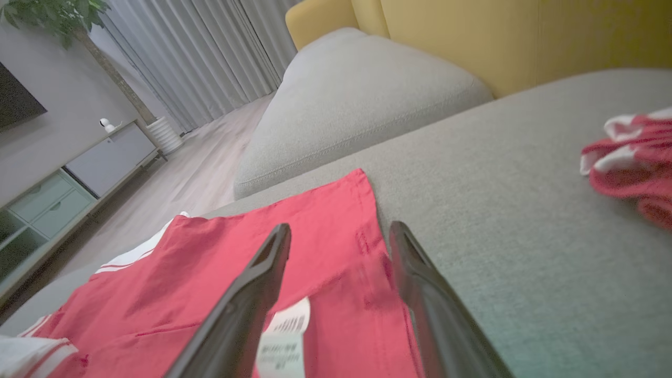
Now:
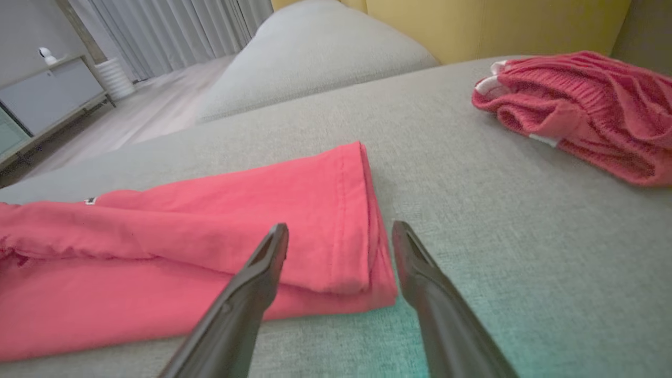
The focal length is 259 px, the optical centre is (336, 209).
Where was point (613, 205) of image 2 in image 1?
out of view
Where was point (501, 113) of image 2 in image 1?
[644, 205]
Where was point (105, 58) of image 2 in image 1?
[154, 118]
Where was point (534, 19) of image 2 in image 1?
[605, 22]
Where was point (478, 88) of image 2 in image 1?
[598, 166]
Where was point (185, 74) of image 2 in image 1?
[224, 122]
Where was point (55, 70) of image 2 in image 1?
[114, 136]
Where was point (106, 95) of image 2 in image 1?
[158, 151]
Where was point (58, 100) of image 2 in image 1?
[117, 162]
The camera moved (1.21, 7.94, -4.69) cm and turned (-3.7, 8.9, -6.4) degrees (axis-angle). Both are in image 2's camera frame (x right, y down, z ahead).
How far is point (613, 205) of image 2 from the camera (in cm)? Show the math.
Match in image 1: out of view, so can't triangulate
Depth by eye ≈ 13.8 cm
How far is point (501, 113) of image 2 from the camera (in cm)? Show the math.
Match in image 1: (644, 205)
Lens distortion: too large to triangulate
Depth by eye ≈ 19.6 cm
